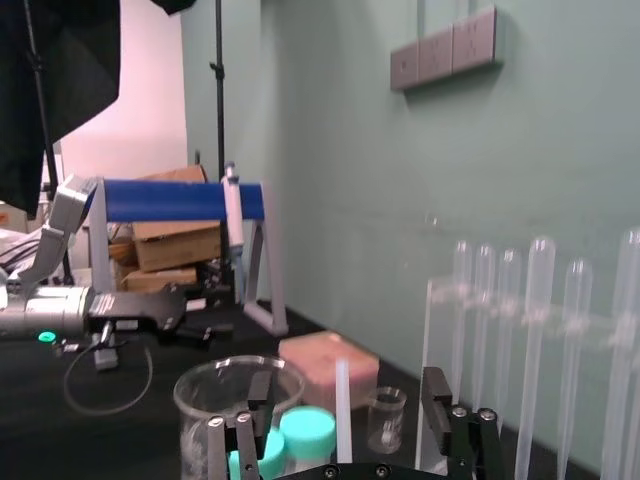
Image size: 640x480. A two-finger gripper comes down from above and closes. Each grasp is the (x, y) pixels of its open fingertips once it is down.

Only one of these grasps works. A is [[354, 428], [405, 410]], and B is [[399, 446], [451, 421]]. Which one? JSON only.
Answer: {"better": "A", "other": "slips"}

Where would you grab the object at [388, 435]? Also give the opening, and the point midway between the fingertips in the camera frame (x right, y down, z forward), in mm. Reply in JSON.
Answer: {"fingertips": [[357, 419], [415, 425]], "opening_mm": 61, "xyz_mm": [65, 186, 414]}

